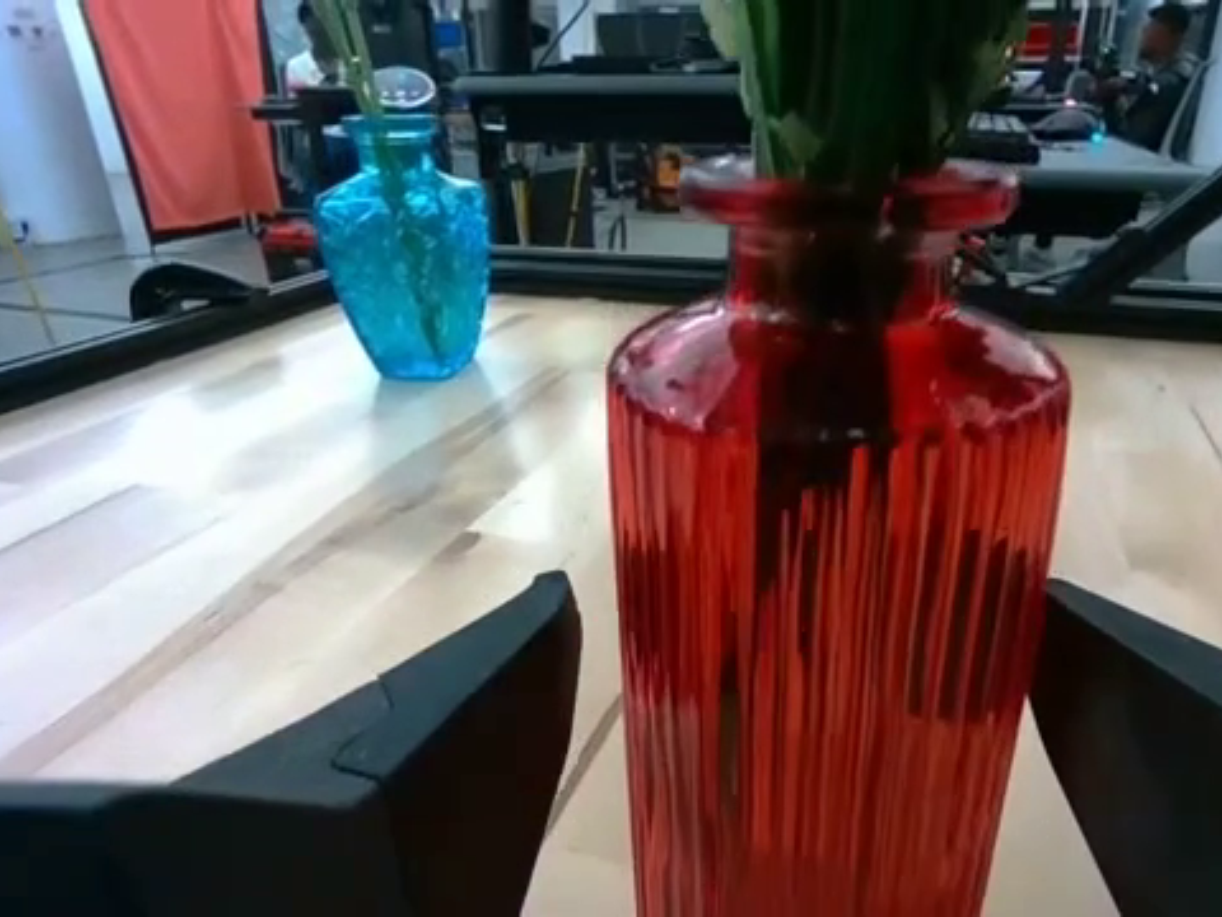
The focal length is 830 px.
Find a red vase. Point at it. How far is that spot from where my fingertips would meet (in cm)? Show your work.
Where the fingertips would meet: pixel (804, 610), depth: about 11.0 cm
Red vase: pixel (836, 587), depth: about 7.7 cm
Ahead = object depth - fingertip depth = 7.7 - 11.0 = -3.3 cm
Right of the fingertips: about 0.0 cm
Down from the fingertips: about -0.8 cm
Distance = sqrt(ahead^2 + right^2 + down^2) = sqrt((-3.3)^2 + 0.0^2 + (-0.8)^2) = 3.4 cm
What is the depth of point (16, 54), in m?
4.515
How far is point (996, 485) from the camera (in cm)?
7.6
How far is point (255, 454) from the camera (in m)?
0.344
